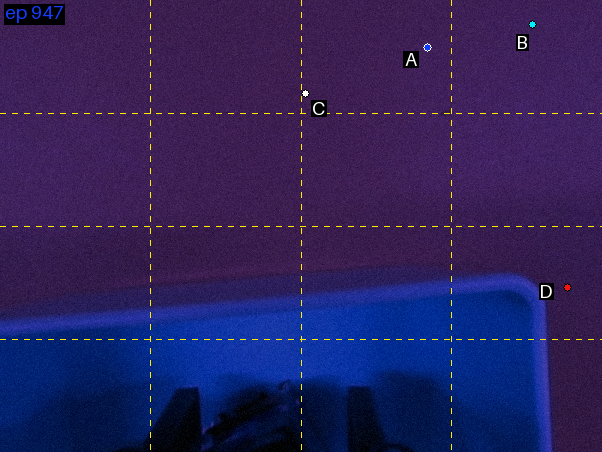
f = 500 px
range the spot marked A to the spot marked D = 10 cm
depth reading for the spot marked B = 17 cm
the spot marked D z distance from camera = 17 cm
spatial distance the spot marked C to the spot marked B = 8 cm
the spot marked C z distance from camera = 17 cm
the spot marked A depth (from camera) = 17 cm
